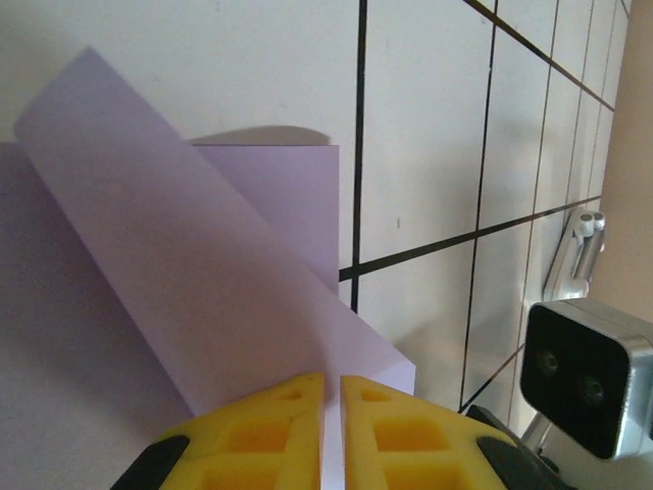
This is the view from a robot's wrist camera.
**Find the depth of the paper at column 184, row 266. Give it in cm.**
7.4 cm

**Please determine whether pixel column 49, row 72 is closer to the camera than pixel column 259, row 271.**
yes

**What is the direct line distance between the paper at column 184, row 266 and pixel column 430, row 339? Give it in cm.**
13.5 cm

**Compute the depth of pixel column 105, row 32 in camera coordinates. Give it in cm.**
6.7 cm

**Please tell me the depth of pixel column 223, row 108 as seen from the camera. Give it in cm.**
8.6 cm

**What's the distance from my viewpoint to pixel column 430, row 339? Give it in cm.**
18.2 cm

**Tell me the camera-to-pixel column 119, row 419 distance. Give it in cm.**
7.9 cm

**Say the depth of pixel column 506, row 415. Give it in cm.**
30.3 cm

